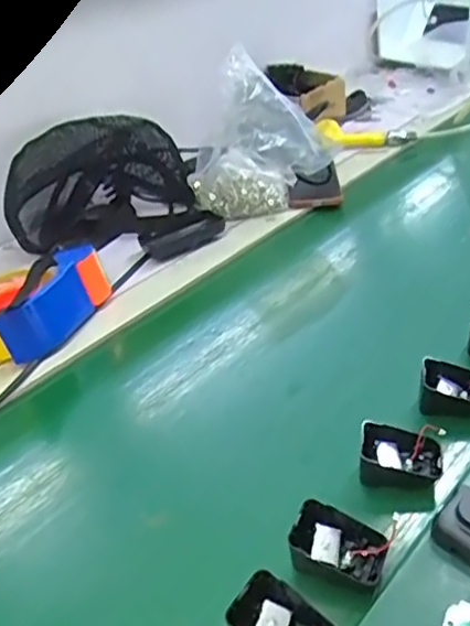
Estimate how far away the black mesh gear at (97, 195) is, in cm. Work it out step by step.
Edge pixels: (4, 215), (223, 218)
True size: about 28.4 cm
Size in the image = sqrt((223 - 4)^2 + (218 - 215)^2) = 219 px
Focal length: about 660 px
Depth = focal length * true size / size in the image = 660 * 28.4 / 219 = 85.6 cm
